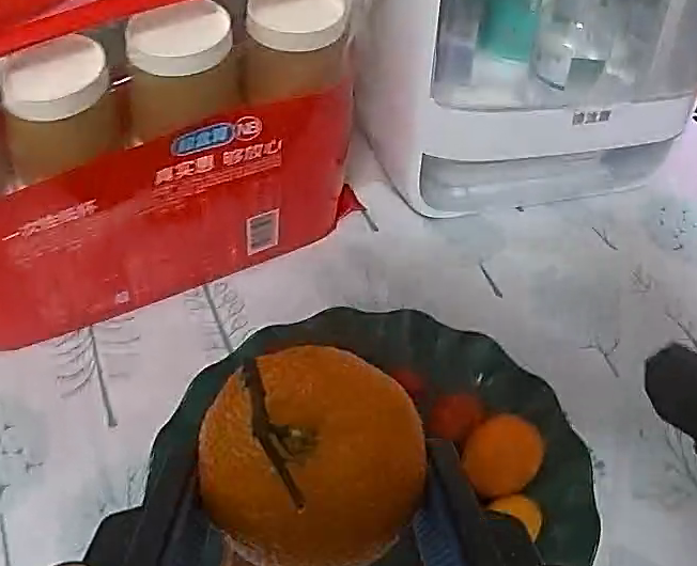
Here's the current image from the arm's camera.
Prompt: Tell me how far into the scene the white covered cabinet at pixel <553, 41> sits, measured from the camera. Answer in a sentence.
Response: Relative to the camera, the white covered cabinet at pixel <553, 41> sits at a depth of 407 mm.

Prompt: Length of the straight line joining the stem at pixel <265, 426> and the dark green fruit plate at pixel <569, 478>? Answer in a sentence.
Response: The dark green fruit plate at pixel <569, 478> lies at a distance from the stem at pixel <265, 426> of about 292 mm.

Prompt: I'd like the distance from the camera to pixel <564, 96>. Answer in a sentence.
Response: Judging by eye, pixel <564, 96> is 414 mm from the camera.

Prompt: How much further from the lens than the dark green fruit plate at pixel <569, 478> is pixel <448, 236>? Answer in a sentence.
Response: Seen from the camera, pixel <448, 236> lies further off than the dark green fruit plate at pixel <569, 478> by about 145 mm.

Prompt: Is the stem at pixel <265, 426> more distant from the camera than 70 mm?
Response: Yes.

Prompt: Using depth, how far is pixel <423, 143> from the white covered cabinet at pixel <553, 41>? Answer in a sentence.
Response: From pixel <423, 143> to the white covered cabinet at pixel <553, 41> it is 115 mm.

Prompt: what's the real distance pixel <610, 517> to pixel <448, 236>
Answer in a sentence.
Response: A straight line from pixel <610, 517> to pixel <448, 236> would be 234 mm long.

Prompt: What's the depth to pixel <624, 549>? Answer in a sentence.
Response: Relative to the camera, pixel <624, 549> sits at a depth of 335 mm.

